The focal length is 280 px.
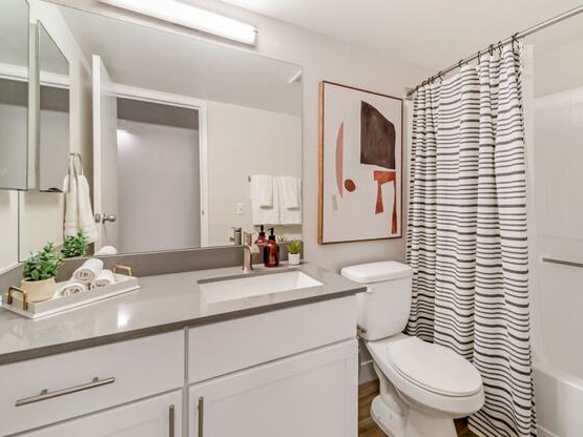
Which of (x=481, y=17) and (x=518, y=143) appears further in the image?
(x=481, y=17)

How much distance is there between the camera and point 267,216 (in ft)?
5.17

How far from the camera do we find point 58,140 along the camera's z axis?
1.16m

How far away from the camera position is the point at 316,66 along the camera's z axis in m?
1.65

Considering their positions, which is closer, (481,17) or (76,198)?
(76,198)

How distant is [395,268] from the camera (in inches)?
65.3

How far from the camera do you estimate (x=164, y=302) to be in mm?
1004

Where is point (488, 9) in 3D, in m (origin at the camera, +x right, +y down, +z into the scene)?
(1.05, -1.11, 1.42)

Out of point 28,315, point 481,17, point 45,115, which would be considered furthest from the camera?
point 481,17

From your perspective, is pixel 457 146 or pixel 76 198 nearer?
pixel 76 198

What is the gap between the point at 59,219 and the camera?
47.1 inches

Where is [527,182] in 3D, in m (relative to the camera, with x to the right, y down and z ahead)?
(1.11, -0.17, 1.24)

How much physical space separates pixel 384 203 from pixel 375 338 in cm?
87

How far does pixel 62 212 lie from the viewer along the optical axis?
3.95 ft

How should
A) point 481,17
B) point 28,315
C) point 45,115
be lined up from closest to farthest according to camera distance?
point 28,315
point 45,115
point 481,17

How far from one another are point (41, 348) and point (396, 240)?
1.87 m

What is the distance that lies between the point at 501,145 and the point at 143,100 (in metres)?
1.71

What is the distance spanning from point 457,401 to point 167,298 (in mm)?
1219

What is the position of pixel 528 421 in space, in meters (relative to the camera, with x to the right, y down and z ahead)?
(1.07, 0.91, 1.19)

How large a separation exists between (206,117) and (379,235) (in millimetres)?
1288

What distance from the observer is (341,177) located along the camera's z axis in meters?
1.73

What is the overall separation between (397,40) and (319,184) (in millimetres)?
1033

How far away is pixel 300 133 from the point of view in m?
1.61
